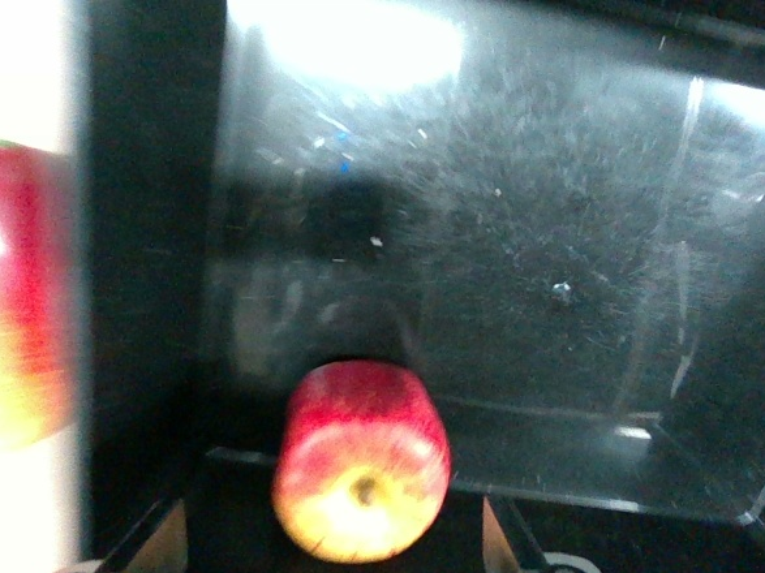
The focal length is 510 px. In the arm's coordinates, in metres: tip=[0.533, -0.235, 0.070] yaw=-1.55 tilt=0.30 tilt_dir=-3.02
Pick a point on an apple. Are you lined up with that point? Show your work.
Apple: at (362, 469)
Going straight down, the gripper lands at: (338, 469)
Offset right in the picture ≈ 0.009 m
Offset up in the picture ≈ -0.001 m
Picture right, in the arm's axes = (cos(yaw), sin(yaw)) = (cos(-1.55), sin(-1.55)) = (0.021, -1.000)
Picture up, in the arm's axes = (-sin(yaw), cos(yaw)) = (1.000, 0.021)
Move = offset right * picture right + offset up * picture up = 0.009 * (0.021, -1.000) + (-0.001) * (1.000, 0.021) = (-0.001, -0.009) m
Goal = tip + move = (0.533, -0.235) + (-0.001, -0.009) = (0.532, -0.244) m
Distance to move = sqrt((-0.001)^2 + (-0.009)^2) = 0.009 m
Lined up (within 0.02 m)? 0.009 < 0.02, so yes
